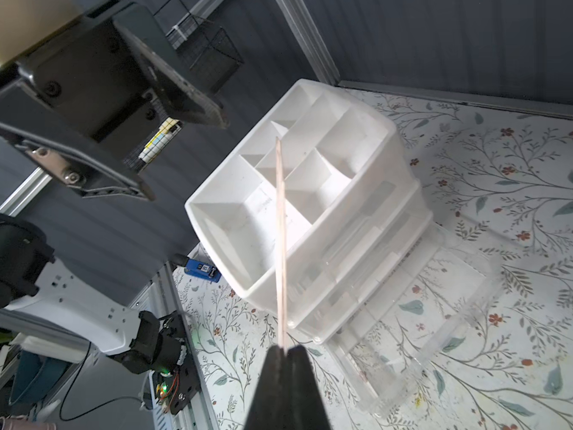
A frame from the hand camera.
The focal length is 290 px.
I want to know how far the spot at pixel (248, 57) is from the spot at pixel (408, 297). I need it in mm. about 667 mm
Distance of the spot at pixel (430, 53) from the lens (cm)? about 55.5 cm
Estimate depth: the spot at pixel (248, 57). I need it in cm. about 75.0 cm
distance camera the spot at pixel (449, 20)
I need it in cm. about 47.4 cm
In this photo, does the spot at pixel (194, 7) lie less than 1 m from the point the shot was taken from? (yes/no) yes
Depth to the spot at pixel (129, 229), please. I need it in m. about 0.767 m
